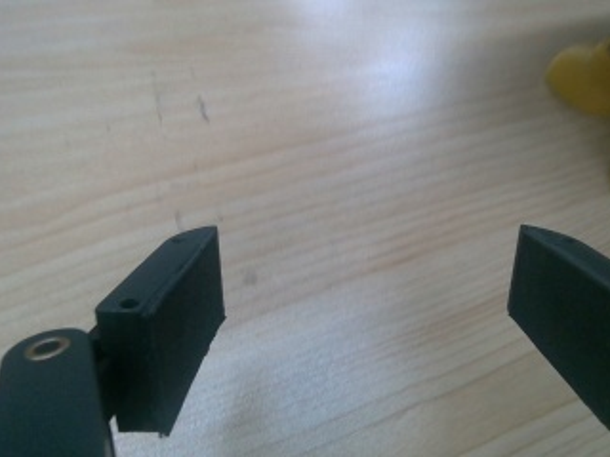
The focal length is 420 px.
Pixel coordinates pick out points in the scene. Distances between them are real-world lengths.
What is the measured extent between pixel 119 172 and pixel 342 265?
0.107 metres

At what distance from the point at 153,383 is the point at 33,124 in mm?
186

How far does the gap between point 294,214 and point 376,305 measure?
0.051 m

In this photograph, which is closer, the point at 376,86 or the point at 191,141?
the point at 191,141

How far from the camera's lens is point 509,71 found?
0.237 m

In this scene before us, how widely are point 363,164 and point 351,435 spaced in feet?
0.375

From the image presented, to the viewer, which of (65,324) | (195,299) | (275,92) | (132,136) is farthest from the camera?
(275,92)

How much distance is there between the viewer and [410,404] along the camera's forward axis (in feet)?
0.431

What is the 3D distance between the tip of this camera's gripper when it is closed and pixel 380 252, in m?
0.053

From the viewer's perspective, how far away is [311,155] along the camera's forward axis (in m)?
0.194

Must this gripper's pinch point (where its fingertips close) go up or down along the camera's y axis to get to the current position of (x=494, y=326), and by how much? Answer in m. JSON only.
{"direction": "down", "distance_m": 0.028}

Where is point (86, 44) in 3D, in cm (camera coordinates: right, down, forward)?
(-12.6, -10.6, 24.3)

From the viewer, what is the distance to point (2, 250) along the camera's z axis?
16.2cm

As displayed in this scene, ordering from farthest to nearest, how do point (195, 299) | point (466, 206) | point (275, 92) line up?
point (275, 92) > point (466, 206) > point (195, 299)

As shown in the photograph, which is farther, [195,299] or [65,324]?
[65,324]

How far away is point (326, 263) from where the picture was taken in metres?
0.161

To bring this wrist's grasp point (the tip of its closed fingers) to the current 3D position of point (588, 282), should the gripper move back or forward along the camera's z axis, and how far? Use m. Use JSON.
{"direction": "back", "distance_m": 0.040}

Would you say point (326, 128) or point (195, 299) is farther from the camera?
point (326, 128)

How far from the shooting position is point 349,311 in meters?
0.150

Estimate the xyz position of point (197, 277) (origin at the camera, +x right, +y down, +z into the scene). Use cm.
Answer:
(-2.2, 1.0, 8.4)

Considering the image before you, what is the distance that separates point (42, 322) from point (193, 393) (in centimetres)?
6.0

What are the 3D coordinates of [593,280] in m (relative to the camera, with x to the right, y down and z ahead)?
(0.052, 0.009, 0.071)

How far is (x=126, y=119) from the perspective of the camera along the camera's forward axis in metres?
0.206

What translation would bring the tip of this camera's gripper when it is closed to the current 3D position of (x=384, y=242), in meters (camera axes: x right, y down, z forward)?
(0.017, -0.002, 0.053)

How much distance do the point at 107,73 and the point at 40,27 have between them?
6.8 cm

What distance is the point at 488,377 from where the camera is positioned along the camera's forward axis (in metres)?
0.136

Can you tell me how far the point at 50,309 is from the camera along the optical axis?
0.149 m
